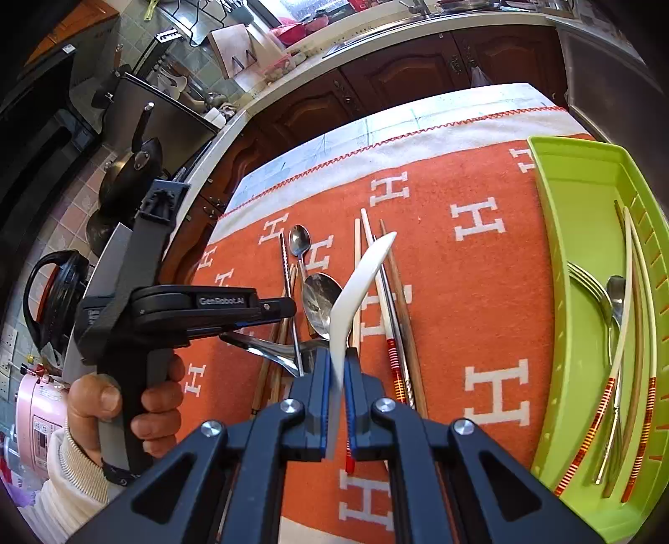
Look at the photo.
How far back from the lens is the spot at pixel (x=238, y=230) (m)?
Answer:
That's 0.413 meters.
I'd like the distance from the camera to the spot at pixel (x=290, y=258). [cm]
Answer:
Somewhere near 29.9 centimeters.
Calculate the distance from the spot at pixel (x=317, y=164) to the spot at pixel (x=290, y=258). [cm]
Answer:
Straight line: 19.1 centimeters.
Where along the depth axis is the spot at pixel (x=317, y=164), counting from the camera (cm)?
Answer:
It's roughly 38.7 centimeters from the lens.
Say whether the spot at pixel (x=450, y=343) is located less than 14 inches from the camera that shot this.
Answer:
Yes.
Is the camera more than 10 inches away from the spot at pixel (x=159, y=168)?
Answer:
Yes.
